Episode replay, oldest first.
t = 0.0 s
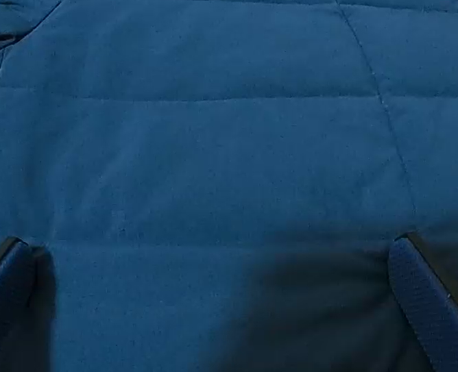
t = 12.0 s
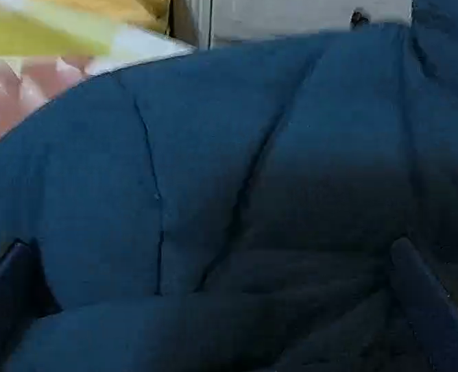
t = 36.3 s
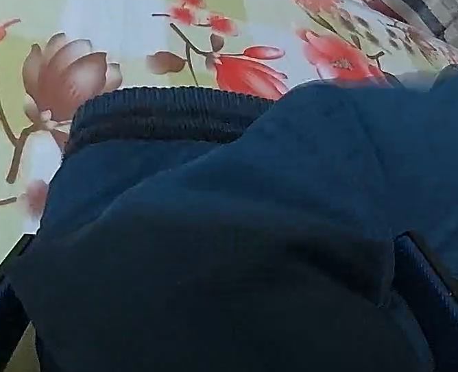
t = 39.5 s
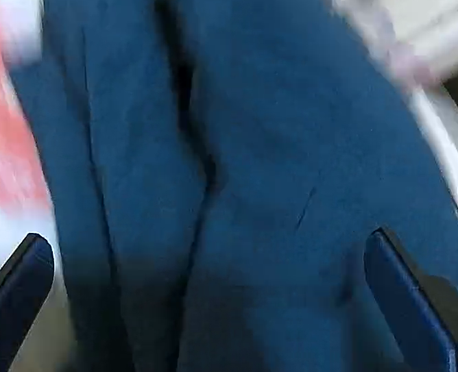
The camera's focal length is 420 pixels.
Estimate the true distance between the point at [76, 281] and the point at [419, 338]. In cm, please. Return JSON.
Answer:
{"result_cm": 10.8}
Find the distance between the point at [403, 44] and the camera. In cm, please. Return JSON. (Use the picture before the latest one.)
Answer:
{"result_cm": 35.5}
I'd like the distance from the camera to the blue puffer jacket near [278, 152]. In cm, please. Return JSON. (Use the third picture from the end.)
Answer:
{"result_cm": 12.0}
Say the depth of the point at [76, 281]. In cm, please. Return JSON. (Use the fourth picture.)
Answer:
{"result_cm": 13.6}
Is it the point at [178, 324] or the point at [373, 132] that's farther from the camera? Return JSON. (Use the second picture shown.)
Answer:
{"result": "point at [373, 132]"}
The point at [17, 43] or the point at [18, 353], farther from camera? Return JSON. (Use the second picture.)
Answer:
{"result": "point at [17, 43]"}
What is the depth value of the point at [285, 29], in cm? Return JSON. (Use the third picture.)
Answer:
{"result_cm": 27.2}
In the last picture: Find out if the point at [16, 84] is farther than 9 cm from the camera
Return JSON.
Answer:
{"result": true}
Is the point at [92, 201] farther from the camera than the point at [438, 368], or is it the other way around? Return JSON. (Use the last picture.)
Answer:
{"result": "point at [92, 201]"}
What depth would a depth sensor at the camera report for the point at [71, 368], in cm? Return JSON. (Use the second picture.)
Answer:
{"result_cm": 8.7}
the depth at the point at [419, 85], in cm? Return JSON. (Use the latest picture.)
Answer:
{"result_cm": 61.1}
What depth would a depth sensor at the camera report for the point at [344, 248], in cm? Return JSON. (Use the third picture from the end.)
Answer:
{"result_cm": 10.9}
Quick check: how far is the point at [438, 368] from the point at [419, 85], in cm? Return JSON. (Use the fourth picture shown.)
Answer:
{"result_cm": 62.9}
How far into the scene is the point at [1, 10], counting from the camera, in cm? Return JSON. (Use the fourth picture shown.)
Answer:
{"result_cm": 19.0}
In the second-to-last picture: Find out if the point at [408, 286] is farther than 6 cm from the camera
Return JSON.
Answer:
{"result": true}
